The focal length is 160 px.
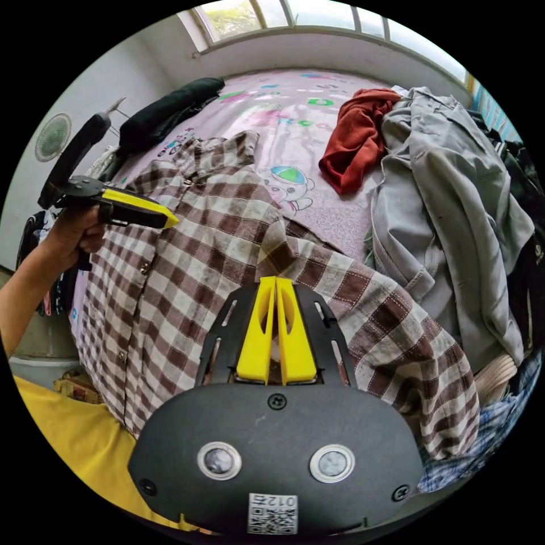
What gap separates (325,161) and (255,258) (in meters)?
0.209

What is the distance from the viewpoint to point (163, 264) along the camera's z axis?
0.797 ft

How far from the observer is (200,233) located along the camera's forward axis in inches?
9.33

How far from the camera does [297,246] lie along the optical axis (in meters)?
0.193

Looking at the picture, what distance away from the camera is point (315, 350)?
66 mm

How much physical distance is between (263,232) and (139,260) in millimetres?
258

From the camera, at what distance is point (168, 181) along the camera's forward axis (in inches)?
10.91

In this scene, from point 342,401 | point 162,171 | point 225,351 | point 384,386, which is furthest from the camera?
point 162,171

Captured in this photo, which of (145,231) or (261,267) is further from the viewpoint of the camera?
(145,231)

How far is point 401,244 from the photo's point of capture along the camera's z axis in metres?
0.146

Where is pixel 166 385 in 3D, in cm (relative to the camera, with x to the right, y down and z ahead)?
(-17.7, 18.0, 19.1)

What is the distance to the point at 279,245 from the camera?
191 millimetres

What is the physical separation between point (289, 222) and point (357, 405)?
0.207 m

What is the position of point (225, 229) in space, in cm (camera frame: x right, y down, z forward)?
(-6.6, -6.7, 21.2)

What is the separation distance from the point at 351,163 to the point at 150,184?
45.3cm

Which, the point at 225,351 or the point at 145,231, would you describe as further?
the point at 145,231

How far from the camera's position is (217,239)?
21.4cm

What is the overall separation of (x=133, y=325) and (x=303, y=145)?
498mm

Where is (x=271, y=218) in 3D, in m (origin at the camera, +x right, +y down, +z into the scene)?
(-0.002, -0.076, 0.200)

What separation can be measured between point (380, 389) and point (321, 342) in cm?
19.0

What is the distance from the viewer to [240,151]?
250 millimetres

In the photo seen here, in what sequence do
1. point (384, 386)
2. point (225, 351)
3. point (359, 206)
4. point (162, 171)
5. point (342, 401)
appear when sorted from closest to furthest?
1. point (342, 401)
2. point (225, 351)
3. point (384, 386)
4. point (359, 206)
5. point (162, 171)

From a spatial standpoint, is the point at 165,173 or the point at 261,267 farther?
the point at 165,173
